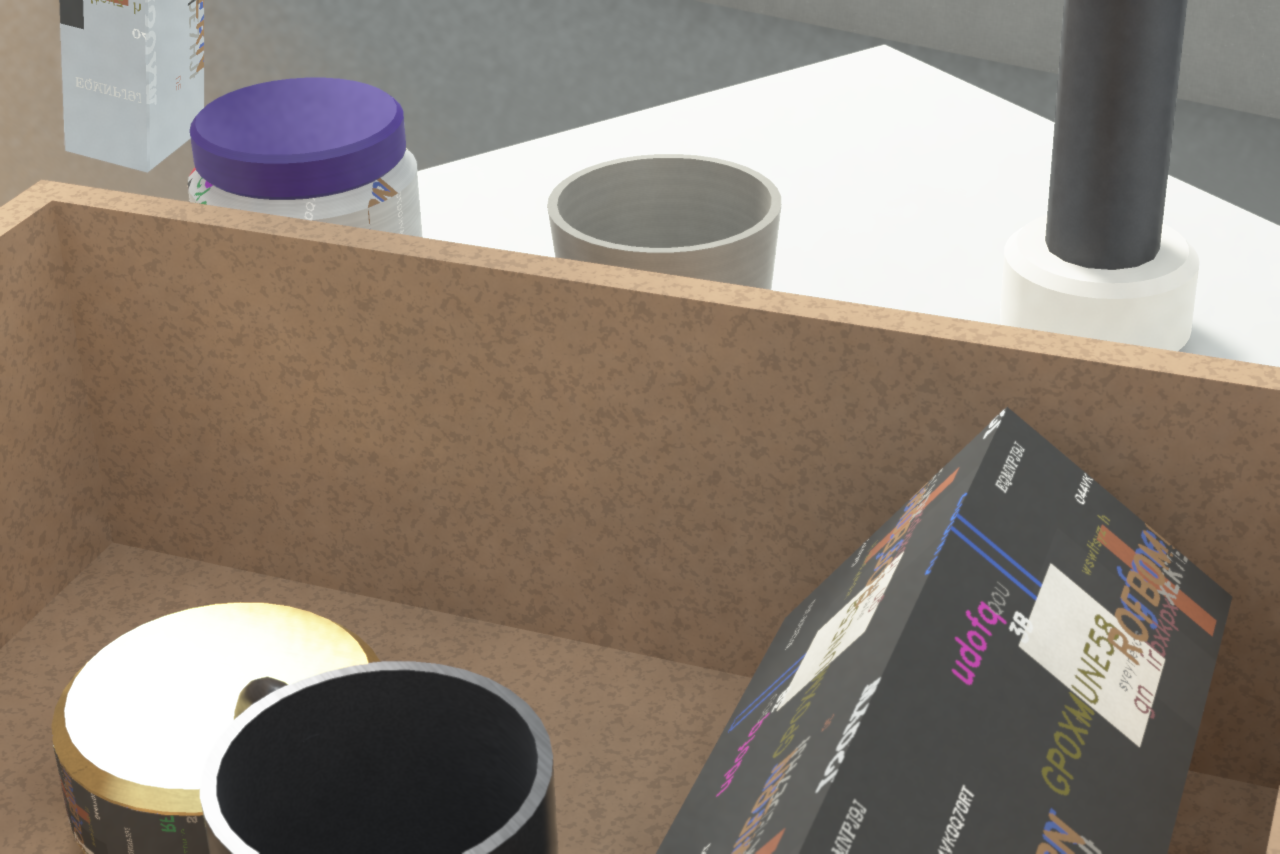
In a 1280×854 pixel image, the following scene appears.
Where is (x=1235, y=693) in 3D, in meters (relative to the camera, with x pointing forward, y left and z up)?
(0.553, -0.152, -0.068)

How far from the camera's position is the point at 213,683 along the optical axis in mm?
554

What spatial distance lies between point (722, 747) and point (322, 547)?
0.596 feet

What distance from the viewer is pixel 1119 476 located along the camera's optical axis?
0.53 m

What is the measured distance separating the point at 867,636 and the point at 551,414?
0.515ft

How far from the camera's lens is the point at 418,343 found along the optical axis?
1.946 ft

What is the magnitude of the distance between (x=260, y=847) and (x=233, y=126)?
0.28 m

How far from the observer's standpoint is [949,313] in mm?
801

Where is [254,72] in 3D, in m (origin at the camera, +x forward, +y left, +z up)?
(3.504, 0.625, 0.575)

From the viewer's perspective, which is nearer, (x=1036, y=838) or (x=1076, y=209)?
(x=1036, y=838)

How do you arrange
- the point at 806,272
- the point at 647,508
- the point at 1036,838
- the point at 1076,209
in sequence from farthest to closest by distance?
1. the point at 806,272
2. the point at 1076,209
3. the point at 647,508
4. the point at 1036,838

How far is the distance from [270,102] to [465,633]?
186 millimetres

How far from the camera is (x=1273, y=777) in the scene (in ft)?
1.84

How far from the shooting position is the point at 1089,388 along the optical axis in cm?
52.5

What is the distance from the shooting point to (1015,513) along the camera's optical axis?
1.580 feet

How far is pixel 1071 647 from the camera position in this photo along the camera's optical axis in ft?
1.51

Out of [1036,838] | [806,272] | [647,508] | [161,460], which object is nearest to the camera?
[1036,838]

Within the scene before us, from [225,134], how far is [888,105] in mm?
394

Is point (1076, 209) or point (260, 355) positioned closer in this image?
point (260, 355)

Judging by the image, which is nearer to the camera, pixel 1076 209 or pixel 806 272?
pixel 1076 209

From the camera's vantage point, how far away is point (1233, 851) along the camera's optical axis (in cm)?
54.3

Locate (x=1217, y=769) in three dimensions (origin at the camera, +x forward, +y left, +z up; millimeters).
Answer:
(566, -151, -90)

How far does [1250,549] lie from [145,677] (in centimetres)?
28.1
